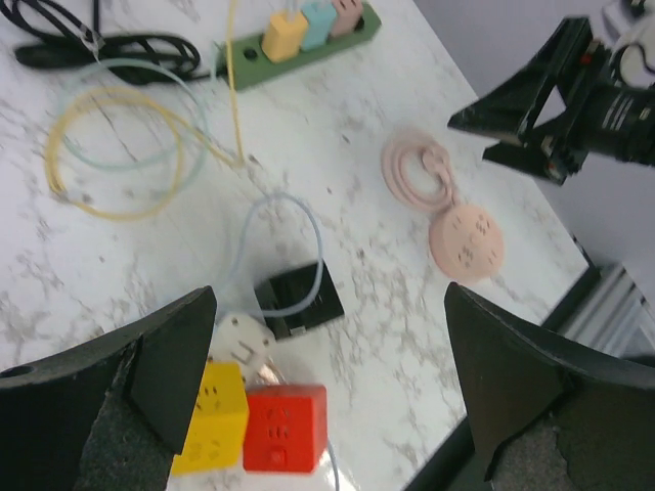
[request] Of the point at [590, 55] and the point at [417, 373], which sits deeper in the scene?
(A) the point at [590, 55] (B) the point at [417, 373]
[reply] B
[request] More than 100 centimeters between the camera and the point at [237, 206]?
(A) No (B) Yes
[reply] A
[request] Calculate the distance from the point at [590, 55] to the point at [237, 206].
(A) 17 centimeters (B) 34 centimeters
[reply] B
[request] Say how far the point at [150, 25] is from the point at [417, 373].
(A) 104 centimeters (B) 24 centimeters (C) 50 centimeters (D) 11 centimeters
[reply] C
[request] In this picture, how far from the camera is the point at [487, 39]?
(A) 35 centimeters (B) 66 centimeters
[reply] B
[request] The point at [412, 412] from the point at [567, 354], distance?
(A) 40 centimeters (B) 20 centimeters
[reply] A
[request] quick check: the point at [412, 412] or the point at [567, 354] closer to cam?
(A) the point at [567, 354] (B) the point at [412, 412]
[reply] A
